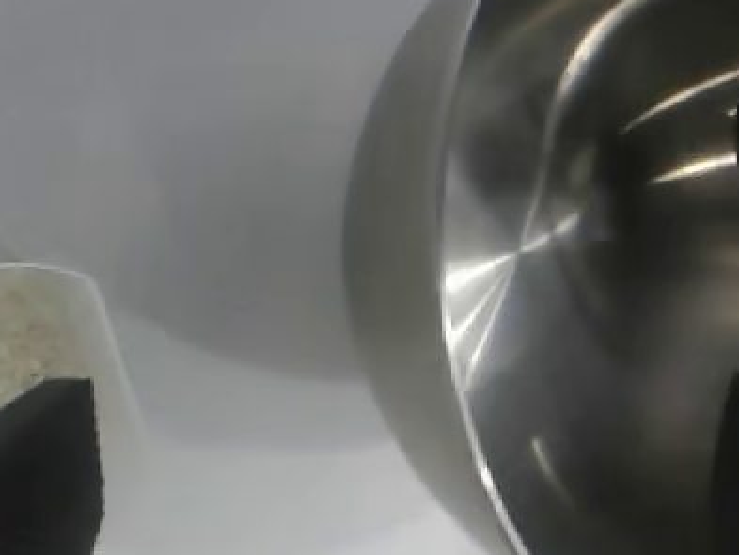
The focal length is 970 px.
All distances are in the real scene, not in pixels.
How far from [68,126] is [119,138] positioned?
0.051 feet

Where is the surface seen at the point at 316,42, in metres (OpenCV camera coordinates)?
(-0.018, -0.082, 0.336)

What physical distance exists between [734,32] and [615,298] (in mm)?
96

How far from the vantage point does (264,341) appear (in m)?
0.331

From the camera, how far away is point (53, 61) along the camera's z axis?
30.2cm

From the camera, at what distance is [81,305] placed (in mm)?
301

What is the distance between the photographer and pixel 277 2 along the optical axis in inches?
13.03

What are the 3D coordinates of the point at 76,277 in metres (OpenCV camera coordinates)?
(-0.088, 0.000, 0.300)

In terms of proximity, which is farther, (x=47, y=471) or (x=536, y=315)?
(x=536, y=315)

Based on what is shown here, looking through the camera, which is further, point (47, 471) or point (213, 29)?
point (213, 29)

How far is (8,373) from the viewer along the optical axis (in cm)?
29.0

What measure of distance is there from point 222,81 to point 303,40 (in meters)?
0.033

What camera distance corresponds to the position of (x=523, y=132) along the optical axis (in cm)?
32.7

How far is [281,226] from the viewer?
1.089ft

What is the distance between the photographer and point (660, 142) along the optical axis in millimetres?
324

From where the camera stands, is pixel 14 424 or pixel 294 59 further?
pixel 294 59

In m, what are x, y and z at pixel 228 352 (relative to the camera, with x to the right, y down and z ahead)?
(-0.046, 0.025, 0.326)

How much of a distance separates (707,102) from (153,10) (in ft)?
0.600

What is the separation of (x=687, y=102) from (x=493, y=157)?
0.217ft

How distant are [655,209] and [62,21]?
0.203m

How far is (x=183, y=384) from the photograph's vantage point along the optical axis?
32.1 centimetres
